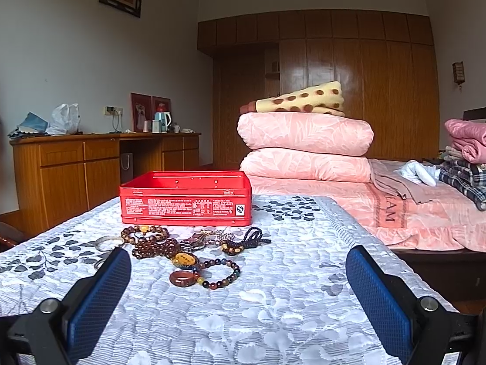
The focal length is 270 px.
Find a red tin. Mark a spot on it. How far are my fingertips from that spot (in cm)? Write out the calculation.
Where the fingertips would meet: pixel (240, 246), depth ≈ 12.9 cm
Red tin: pixel (186, 198), depth ≈ 46.1 cm
Forward = object depth - fingertip depth = 46.1 - 12.9 = 33.2 cm
Right of the fingertips ≈ -9.1 cm
Down from the fingertips ≈ 0.9 cm
Total distance = sqrt(forward^2 + right^2 + down^2) = sqrt(33.2^2 + (-9.1)^2 + 0.9^2) = 34.4 cm
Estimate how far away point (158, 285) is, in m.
0.265
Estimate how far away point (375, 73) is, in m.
3.187
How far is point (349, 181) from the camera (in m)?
1.163
